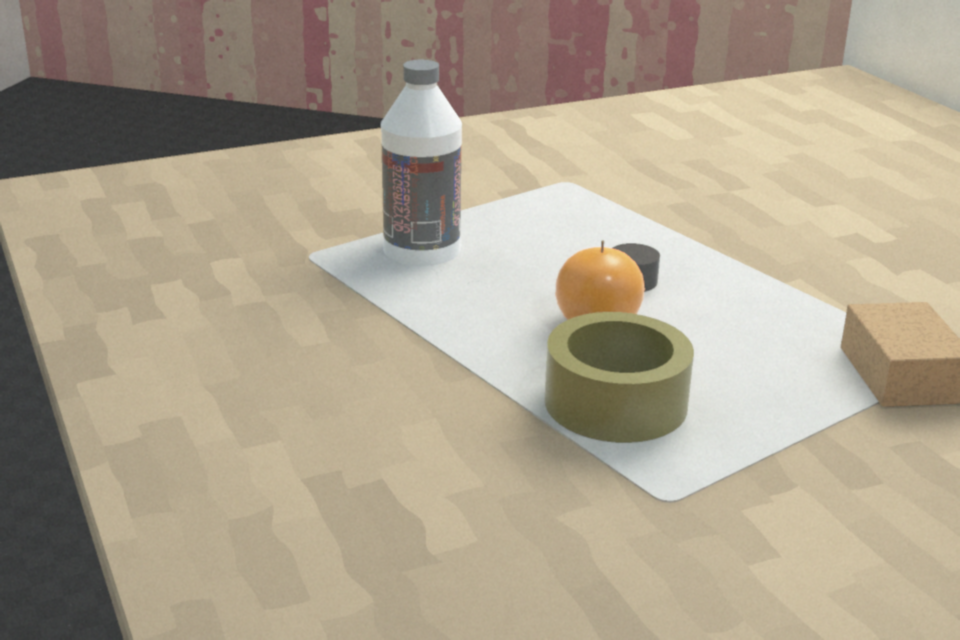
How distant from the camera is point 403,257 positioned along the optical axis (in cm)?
113.7

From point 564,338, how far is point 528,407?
0.186 feet

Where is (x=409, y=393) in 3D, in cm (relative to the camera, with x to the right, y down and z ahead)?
(-5.2, 5.4, 95.0)

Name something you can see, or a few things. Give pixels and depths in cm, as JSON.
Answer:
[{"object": "box", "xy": [903, 353], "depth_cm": 93.1}, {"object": "bottle", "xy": [421, 171], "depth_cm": 109.4}]

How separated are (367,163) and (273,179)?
10.4 cm

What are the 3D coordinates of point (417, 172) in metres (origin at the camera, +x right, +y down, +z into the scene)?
(-0.053, -0.126, 1.095)

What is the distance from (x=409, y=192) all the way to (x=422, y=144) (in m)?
0.046

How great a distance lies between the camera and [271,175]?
1323 millimetres

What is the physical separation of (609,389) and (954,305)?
38.7 cm

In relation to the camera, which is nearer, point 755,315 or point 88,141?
point 755,315

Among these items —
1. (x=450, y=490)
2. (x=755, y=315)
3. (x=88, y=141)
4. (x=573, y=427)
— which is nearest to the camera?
(x=450, y=490)

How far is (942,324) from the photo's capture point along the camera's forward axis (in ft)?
3.187

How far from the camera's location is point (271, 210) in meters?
1.243

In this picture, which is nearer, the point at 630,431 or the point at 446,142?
the point at 630,431

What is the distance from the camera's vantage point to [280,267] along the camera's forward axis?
3.717 feet

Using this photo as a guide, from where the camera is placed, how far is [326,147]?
139.7cm

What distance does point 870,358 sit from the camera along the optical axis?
3.143ft

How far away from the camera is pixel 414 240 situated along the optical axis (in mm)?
1125
